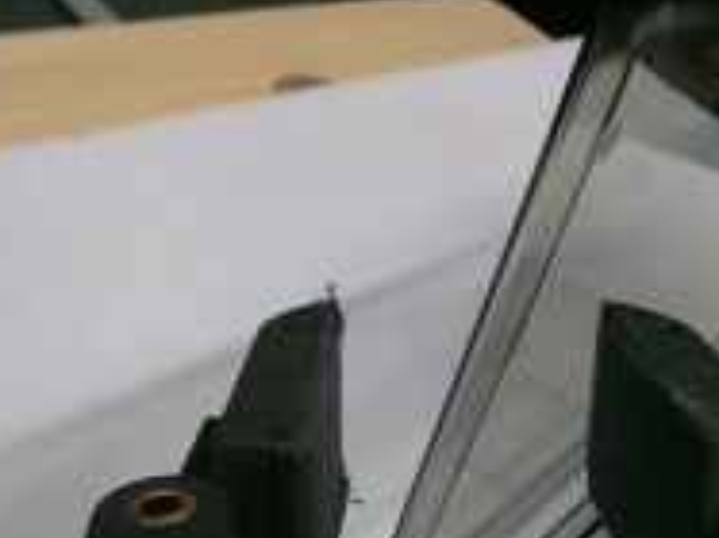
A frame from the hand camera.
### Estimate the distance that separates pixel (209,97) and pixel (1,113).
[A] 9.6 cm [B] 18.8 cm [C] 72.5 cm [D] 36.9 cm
[A] 9.6 cm

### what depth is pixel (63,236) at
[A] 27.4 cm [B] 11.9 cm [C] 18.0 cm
[A] 27.4 cm

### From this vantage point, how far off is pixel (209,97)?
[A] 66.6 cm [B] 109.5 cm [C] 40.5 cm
[C] 40.5 cm

